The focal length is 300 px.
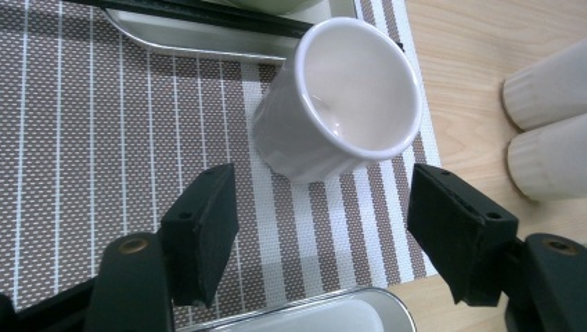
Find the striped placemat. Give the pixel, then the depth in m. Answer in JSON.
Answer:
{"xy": [90, 139], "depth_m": 0.142}

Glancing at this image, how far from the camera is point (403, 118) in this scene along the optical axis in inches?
5.34

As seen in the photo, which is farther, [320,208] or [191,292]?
[320,208]

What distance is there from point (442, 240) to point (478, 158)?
20.3 centimetres

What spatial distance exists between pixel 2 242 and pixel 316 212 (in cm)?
14.5

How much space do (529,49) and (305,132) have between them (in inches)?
13.75

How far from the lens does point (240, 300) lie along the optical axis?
153mm

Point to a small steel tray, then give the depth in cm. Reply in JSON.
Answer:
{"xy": [194, 43], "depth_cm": 16.9}

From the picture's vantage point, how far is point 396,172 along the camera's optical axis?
0.695ft

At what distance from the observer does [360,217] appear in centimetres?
19.2

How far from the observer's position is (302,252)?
0.17 metres

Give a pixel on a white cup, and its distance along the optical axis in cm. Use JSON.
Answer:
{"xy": [346, 97], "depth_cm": 17.0}

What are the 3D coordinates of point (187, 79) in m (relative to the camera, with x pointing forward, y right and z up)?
(0.166, -0.059, 0.048)

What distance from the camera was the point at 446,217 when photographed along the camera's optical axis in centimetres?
8.3

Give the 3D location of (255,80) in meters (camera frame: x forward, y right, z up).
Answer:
(0.183, -0.023, 0.052)

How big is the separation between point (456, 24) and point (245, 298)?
29.9cm

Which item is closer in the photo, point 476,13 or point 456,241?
point 456,241

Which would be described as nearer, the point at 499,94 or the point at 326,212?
the point at 326,212

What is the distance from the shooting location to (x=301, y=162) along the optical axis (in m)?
0.14

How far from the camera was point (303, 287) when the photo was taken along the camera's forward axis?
168 millimetres
